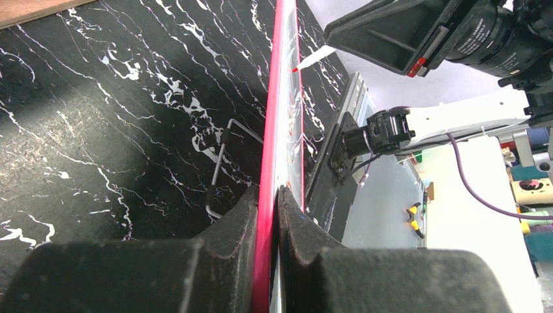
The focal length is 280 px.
Need depth of the spot at pixel (332, 115) from the camera. Measure in inches. -> 25.8 inches.
distance camera the bent metal key at (218, 163)
Measure in inches. -> 14.8 inches.
What's the spatial distance between the spot at pixel (396, 150) and the bent metal key at (218, 163), in inches? -> 14.8 inches.
Tell me the distance from the viewpoint to the spot at pixel (421, 190). Measure in inches. -> 42.1 inches.
Between the spot at pixel (173, 18) and the spot at pixel (503, 73), which is further from where the shot was taken? -> The spot at pixel (173, 18).
depth check: the spot at pixel (396, 150) vs the spot at pixel (184, 132), which is farther -> The spot at pixel (396, 150).
